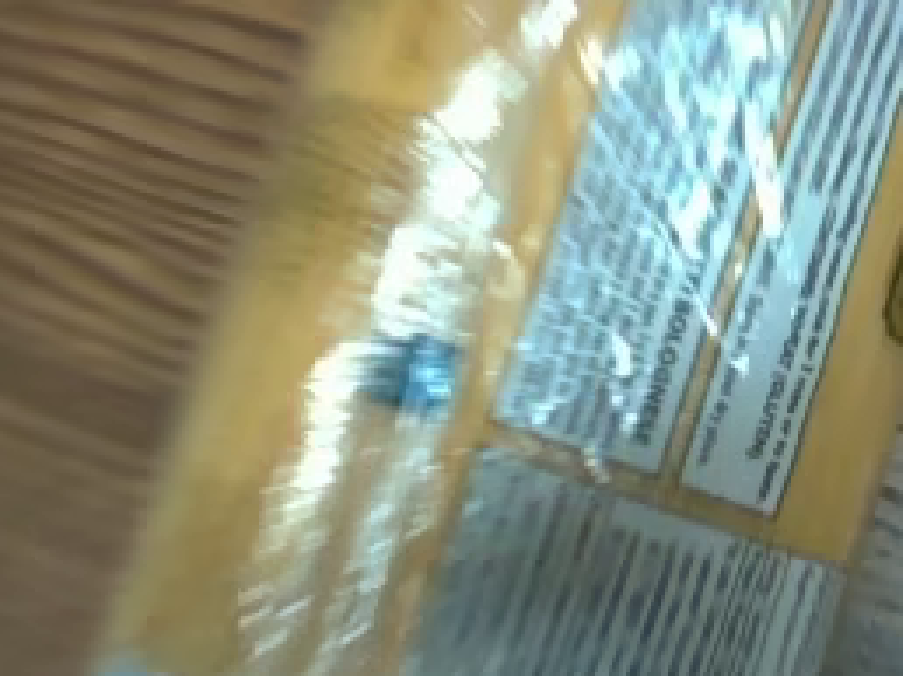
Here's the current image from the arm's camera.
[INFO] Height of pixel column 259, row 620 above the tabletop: 0.03 m.
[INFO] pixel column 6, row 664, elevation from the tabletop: 0.00 m.
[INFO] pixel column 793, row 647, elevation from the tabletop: 0.02 m.
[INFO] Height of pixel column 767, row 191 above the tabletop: 0.03 m.
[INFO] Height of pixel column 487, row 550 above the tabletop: 0.03 m.
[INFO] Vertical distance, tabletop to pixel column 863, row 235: 0.03 m.
